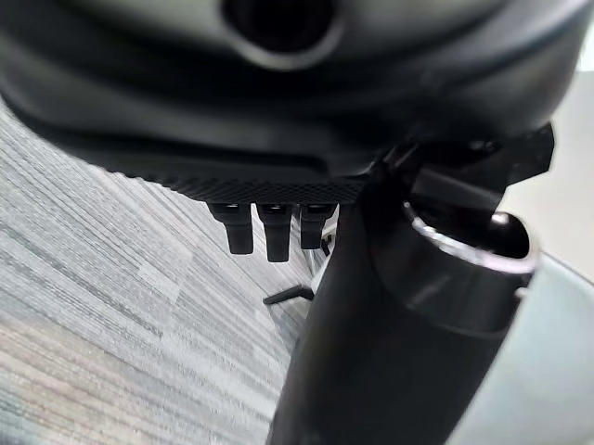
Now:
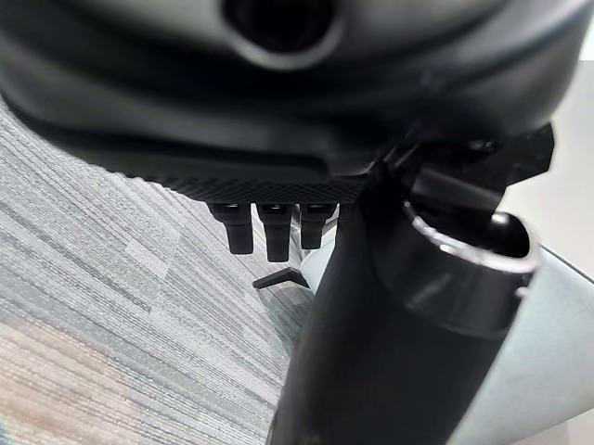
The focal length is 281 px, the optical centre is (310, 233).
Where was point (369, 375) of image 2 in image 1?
on the gripper
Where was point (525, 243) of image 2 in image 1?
on the gripper
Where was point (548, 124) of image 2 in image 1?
on the gripper
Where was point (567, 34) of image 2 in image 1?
on the gripper
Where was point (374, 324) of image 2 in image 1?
on the gripper
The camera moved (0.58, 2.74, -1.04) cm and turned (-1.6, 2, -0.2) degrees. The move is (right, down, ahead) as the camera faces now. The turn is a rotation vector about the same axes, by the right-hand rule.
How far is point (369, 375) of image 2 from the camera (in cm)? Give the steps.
Same point in image 1: it moves with the camera, so can't triangulate
Estimated depth: about 6.8 cm
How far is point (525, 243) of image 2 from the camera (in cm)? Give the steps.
Same point in image 1: it moves with the camera, so can't triangulate
Estimated depth: about 6.1 cm
